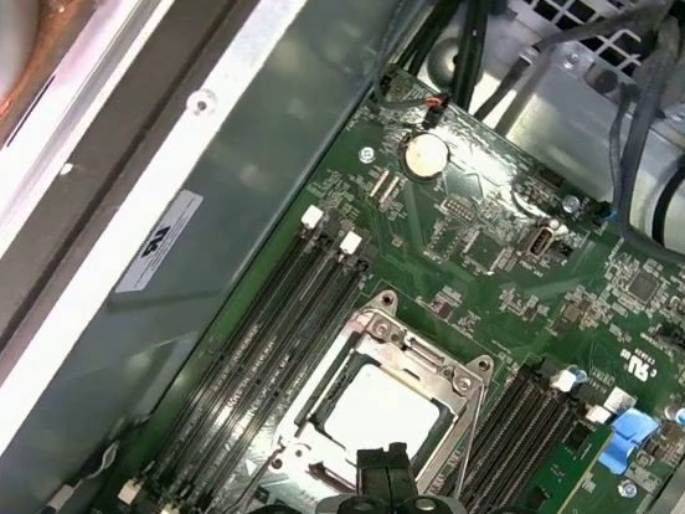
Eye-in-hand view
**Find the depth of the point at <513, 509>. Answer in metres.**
0.105 metres

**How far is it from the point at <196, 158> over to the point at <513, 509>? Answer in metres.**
0.098 metres

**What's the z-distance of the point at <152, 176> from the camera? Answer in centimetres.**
8.6 centimetres

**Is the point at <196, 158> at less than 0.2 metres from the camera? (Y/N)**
Y

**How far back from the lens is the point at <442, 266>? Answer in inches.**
9.2 inches

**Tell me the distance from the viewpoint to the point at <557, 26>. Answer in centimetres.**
24.1 centimetres

